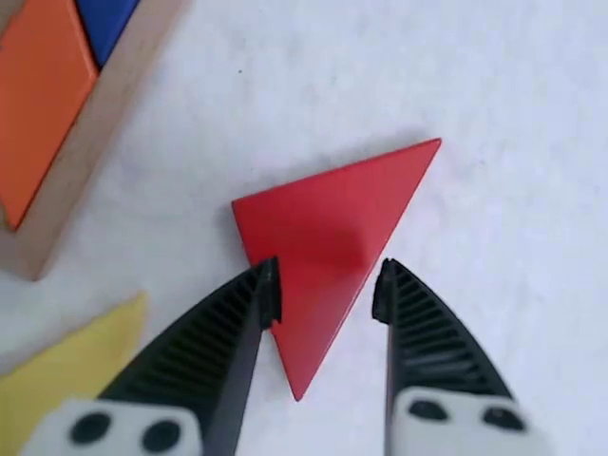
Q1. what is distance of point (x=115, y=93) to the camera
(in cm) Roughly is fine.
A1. approx. 12cm

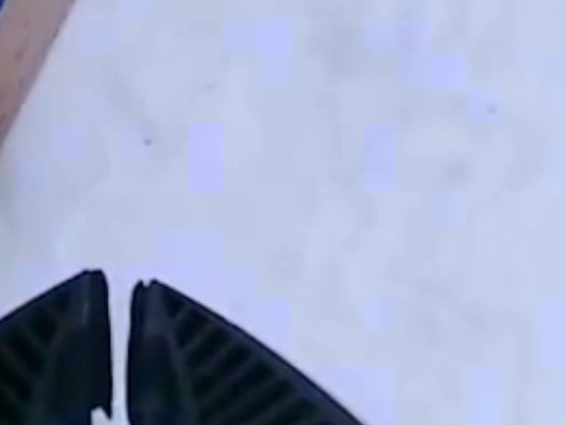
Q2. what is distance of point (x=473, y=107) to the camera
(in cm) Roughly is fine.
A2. approx. 17cm

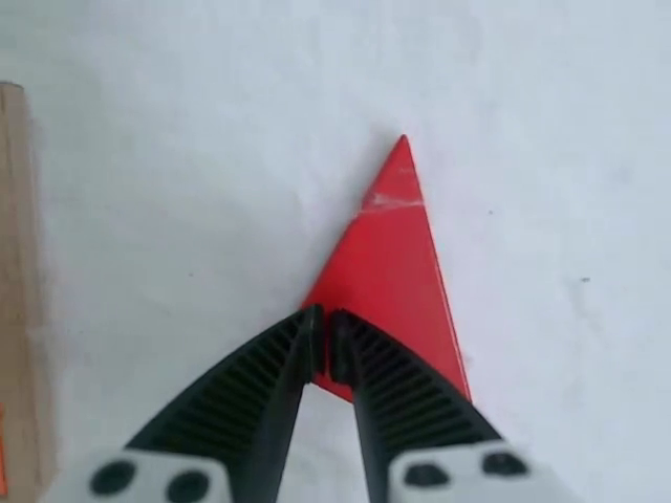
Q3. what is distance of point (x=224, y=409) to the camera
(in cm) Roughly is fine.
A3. approx. 9cm

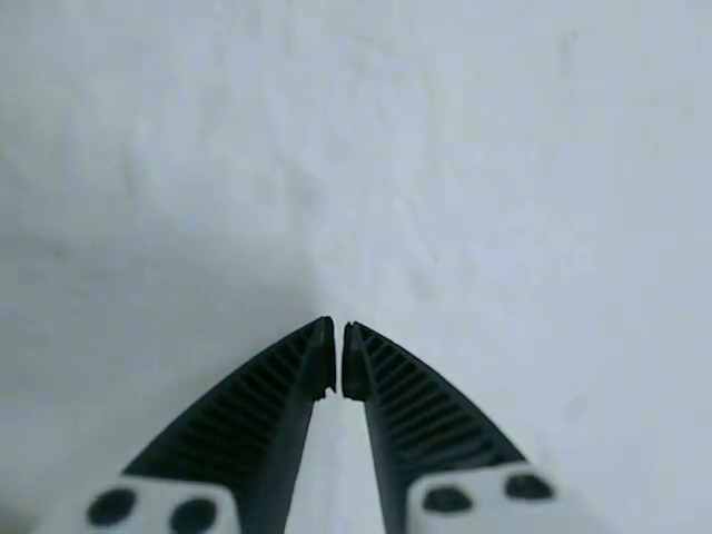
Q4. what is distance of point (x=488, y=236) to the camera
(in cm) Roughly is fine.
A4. approx. 14cm

